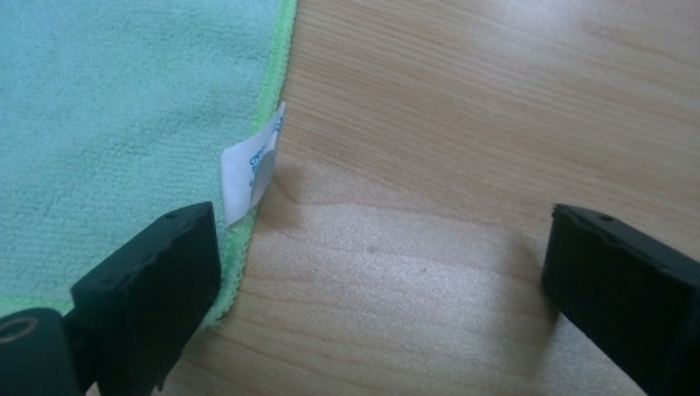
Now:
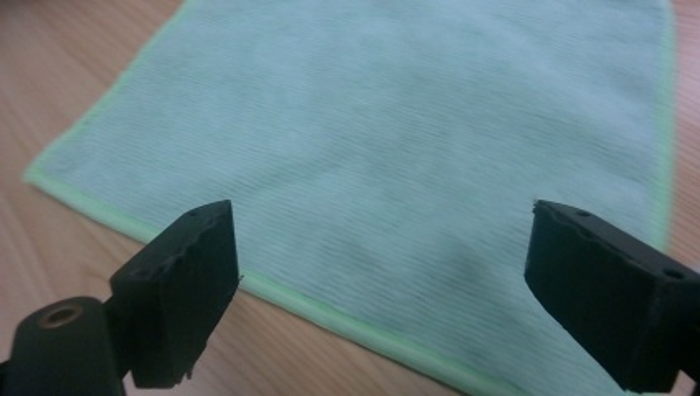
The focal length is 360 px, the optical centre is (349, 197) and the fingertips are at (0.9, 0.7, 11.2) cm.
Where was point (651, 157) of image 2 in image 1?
[269, 33]
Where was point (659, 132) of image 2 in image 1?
[279, 7]
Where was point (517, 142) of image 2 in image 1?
[131, 46]
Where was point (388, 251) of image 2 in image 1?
out of view
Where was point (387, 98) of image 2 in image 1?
out of view
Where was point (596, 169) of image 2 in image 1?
[214, 55]
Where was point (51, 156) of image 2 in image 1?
out of view
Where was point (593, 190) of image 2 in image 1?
[203, 76]
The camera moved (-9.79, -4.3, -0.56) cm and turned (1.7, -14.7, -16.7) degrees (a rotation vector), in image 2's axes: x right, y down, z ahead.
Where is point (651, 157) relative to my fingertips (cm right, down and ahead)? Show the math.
Match in image 1: (269, 33)
Lens distortion: small
Corrected for the turn = (269, 33) rotated by (-1.7, 14.7, 16.7) degrees = (409, 44)
Parallax in x = 409 - 651 = -242 px
Pixels from centre = 409 - 349 = 60 px
Depth = (focal length × move right - pixels from centre × move ahead) / parallax = (360 × (-9.79) - 60 × (-0.56)) / (-242) = (-3524.4 - (-33.6)) / (-242) = -3490.8 / (-242) = 14.4 cm
Right of the camera = (x - centre x) × depth / focal length = (651 - 349) × 14.4 / 360 = 12.1 cm
Down from the camera = (y - centre y) × depth / focal length = (157 - 197) × 14.4 / 360 = -1.6 cm
Offset = (right, down, depth) - fingertips = (12.1, -1.6, 14.4) - (0.9, 0.7, 11.2) = (11.2, -2.3, 3.2) cm
Is that point where the fingertips would close? no
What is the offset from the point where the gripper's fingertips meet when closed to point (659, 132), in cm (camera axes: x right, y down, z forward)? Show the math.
Match in image 1: (279, 7)
Lens distortion: small
Corrected for the turn = (279, 7) rotated by (-1.7, 14.7, 16.7) degrees = (426, 21)
Parallax in x = 426 - 659 = -233 px
Pixels from centre = 426 - 349 = 77 px
Depth = (focal length × move right - pixels from centre × move ahead) / parallax = (360 × (-9.79) - 77 × (-0.56)) / (-233) = (-3524.4 - (-43.12)) / (-233) = -3481.28 / (-233) = 14.9 cm
Right of the camera ≈ 13.0 cm
Down from the camera ≈ -2.7 cm
Offset = (right, down, depth) - fingertips = (13.0, -2.7, 14.9) - (0.9, 0.7, 11.2) = (12.1, -3.4, 3.7) cm
Is that point where the fingertips would close? no
